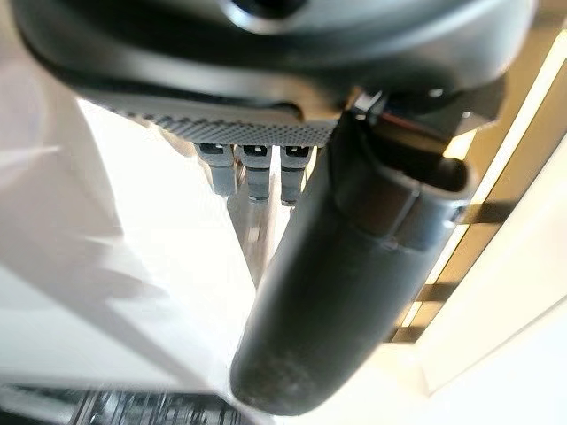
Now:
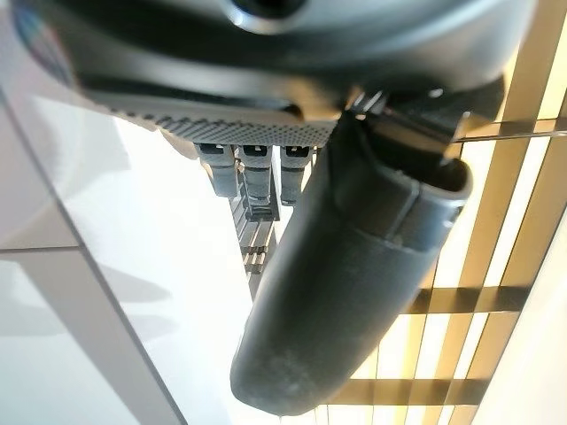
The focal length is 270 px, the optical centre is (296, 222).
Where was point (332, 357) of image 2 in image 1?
on the gripper
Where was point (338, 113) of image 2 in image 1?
on the gripper
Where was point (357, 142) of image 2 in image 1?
on the gripper
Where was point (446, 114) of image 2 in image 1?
on the gripper
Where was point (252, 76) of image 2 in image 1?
on the gripper
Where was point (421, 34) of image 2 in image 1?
on the gripper
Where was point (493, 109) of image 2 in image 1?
on the gripper
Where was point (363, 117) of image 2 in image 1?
on the gripper
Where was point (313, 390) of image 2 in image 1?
on the gripper
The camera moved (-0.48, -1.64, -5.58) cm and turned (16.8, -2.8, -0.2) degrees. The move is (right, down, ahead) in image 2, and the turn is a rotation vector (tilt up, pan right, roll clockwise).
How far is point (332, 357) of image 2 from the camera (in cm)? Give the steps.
Match in image 1: it moves with the camera, so can't triangulate
Depth by eye ≈ 6.8 cm
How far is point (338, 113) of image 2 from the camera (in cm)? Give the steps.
Match in image 1: it moves with the camera, so can't triangulate
Depth by eye ≈ 5.9 cm
